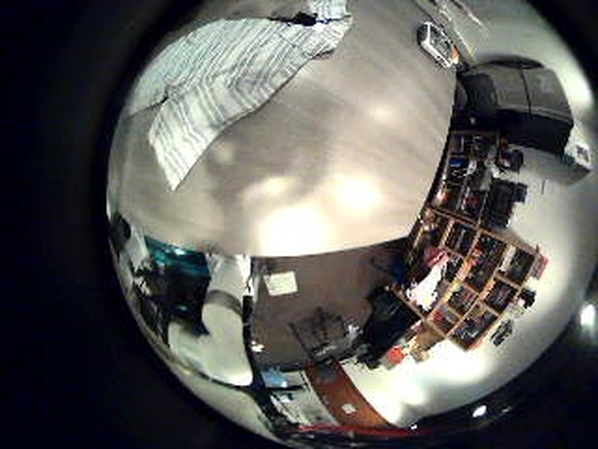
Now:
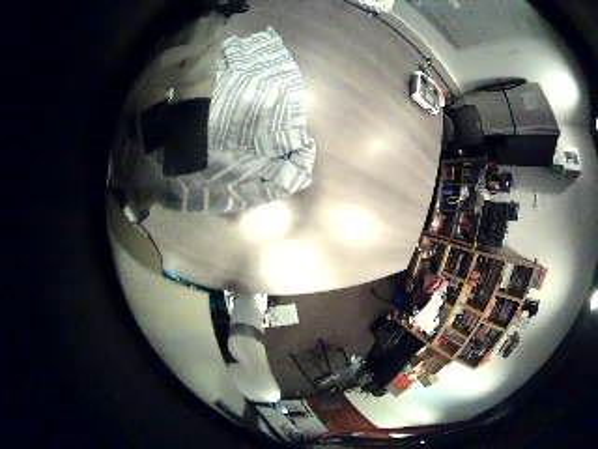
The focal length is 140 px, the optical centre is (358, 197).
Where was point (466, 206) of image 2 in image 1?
[473, 181]
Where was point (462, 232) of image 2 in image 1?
[467, 208]
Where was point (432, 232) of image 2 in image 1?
[436, 205]
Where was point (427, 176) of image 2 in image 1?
[437, 132]
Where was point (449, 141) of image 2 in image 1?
[461, 109]
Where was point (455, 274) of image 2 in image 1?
[455, 249]
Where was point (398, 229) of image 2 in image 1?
[402, 189]
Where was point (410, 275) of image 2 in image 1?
[410, 247]
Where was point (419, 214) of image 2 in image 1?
[426, 173]
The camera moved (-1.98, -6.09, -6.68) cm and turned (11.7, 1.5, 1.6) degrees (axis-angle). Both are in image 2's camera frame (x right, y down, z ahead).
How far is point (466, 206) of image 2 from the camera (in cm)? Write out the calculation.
In image 1: (473, 181)
Lens distortion: too large to triangulate
Depth by eye ≈ 174.4 cm
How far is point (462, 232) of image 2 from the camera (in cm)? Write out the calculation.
In image 1: (467, 208)
Lens distortion: too large to triangulate
Depth by eye ≈ 160.0 cm
